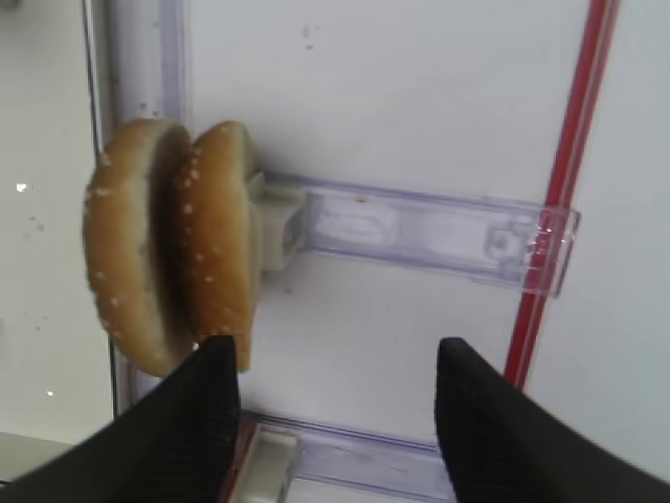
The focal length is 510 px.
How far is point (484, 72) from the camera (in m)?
0.198
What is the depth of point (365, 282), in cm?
23.4
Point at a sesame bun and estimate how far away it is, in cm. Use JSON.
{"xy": [127, 240], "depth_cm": 13.7}
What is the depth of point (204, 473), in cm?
9.5
